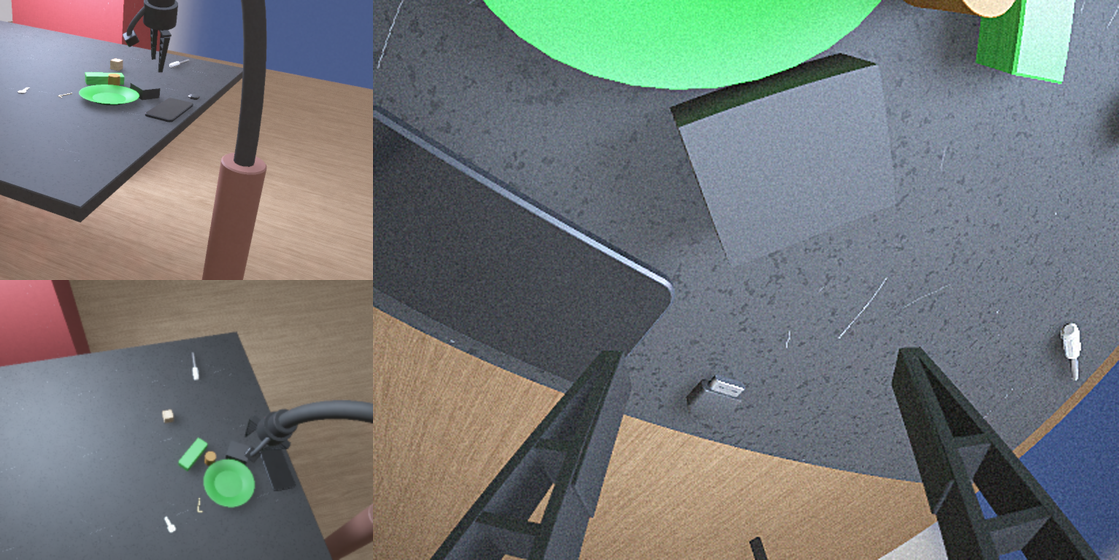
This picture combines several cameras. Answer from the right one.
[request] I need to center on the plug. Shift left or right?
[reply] left
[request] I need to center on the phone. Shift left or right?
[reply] left
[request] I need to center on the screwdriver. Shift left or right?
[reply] right
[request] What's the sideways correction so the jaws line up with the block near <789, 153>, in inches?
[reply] right by 0.4
